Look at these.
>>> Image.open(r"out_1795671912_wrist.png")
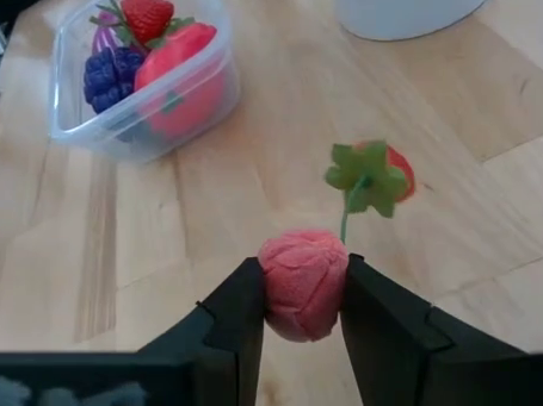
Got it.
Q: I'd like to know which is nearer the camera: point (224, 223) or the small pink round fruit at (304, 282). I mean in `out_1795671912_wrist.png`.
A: The small pink round fruit at (304, 282).
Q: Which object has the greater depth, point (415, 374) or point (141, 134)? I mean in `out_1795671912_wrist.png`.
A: Point (141, 134).
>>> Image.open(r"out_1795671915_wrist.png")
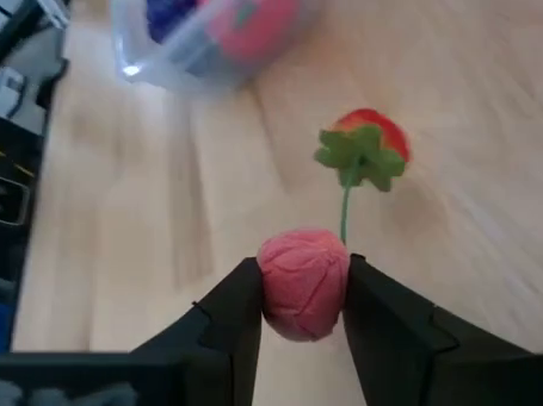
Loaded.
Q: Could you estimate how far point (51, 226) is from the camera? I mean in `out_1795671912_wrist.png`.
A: 25.7 cm.
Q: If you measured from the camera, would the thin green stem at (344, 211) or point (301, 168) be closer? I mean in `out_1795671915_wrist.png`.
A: The thin green stem at (344, 211).
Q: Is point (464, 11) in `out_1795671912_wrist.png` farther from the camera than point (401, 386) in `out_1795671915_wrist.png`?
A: Yes.
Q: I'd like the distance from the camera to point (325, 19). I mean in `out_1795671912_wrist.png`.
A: 26.1 cm.
